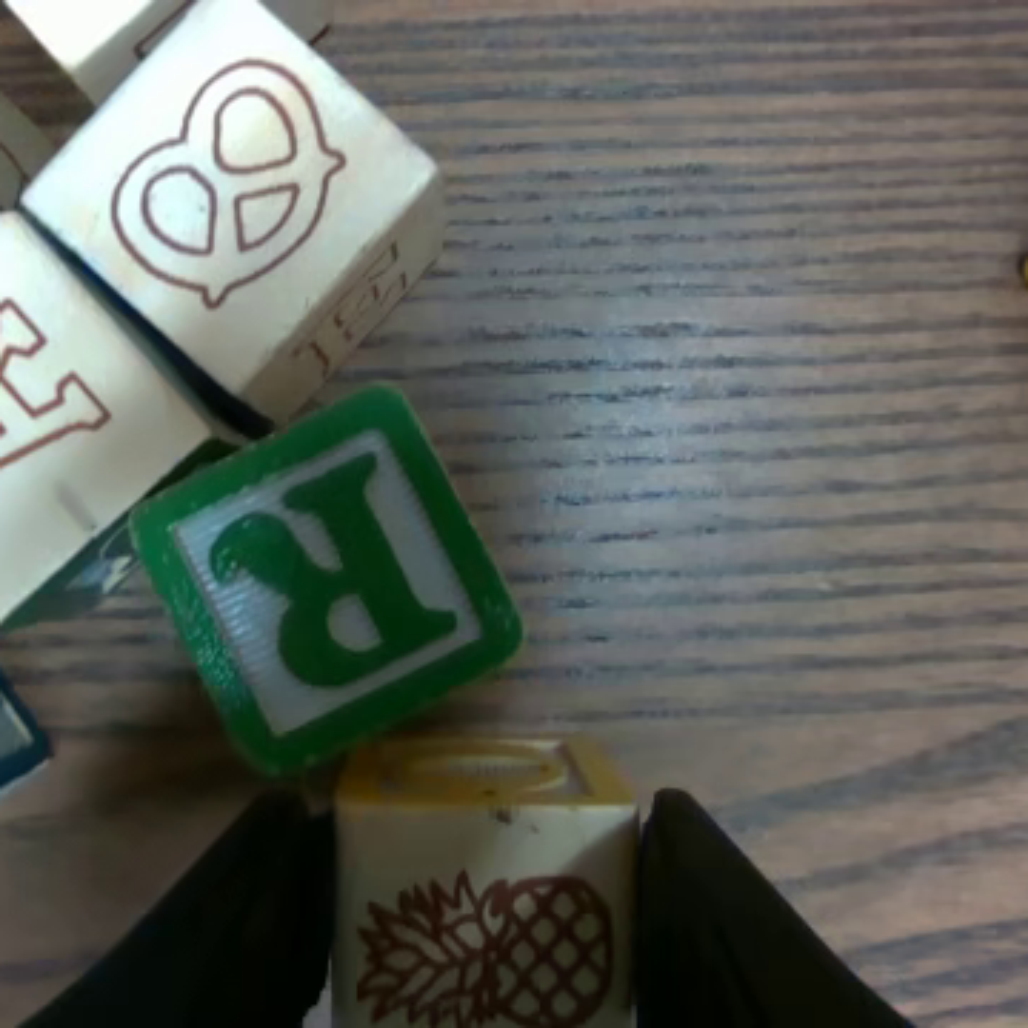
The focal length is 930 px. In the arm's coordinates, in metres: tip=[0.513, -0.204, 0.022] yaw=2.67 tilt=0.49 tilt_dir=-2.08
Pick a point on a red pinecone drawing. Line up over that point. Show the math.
Red pinecone drawing: pixel (495, 955)
Spot straight below the gripper: (442, 843)
Offset right in the picture ≈ 0.005 m
Offset up in the picture ≈ -0.004 m
Picture right, in the arm's axes = (cos(yaw), sin(yaw)) = (cos(2.67), sin(2.67)) = (-0.891, 0.454)
Picture up, in the arm's axes = (-sin(yaw), cos(yaw)) = (-0.454, -0.891)
Move = offset right * picture right + offset up * picture up = 0.005 * (-0.891, 0.454) + (-0.004) * (-0.454, -0.891) = (-0.003, 0.006) m
Target = tip + move = (0.513, -0.204) + (-0.003, 0.006) = (0.510, -0.198) m
Length of the move = sqrt((-0.003)^2 + 0.006^2) = 0.007 m
Lined up to begin with (within 0.02 m)? 0.007 < 0.02, so yes
